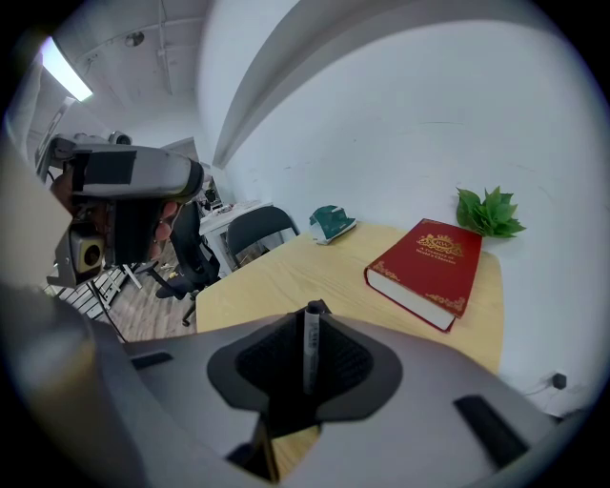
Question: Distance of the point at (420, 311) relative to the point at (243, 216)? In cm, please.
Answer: The point at (243, 216) and the point at (420, 311) are 95.7 cm apart.

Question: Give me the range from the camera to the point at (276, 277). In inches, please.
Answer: The distance from the camera to the point at (276, 277) is 14.8 in.

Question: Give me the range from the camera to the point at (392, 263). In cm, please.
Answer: The camera sees the point at (392, 263) at a depth of 25.1 cm.

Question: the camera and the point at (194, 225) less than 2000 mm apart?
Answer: yes

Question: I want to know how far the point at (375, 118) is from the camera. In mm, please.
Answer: The point at (375, 118) sits 325 mm from the camera.

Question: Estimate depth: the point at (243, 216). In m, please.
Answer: From the viewpoint of this photo, the point at (243, 216) is 0.880 m away.

